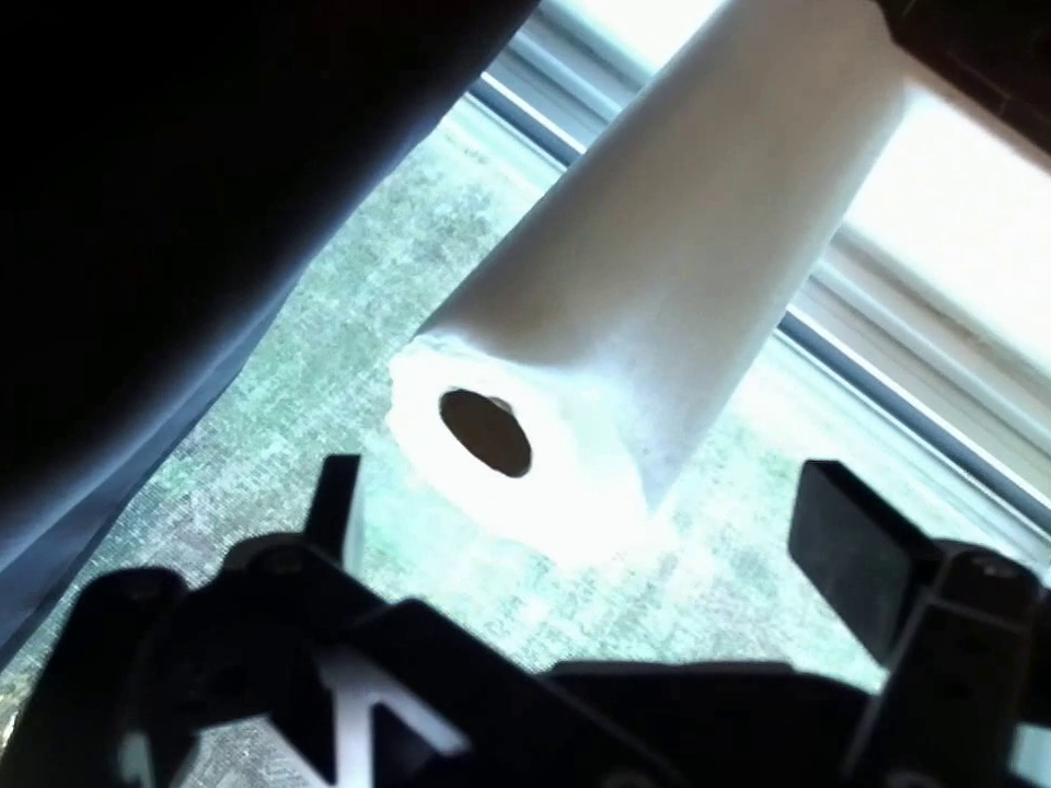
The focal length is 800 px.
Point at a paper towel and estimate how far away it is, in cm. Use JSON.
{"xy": [604, 326], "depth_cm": 25.7}
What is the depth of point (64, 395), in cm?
16.8
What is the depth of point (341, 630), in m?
0.093
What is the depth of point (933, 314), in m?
0.455
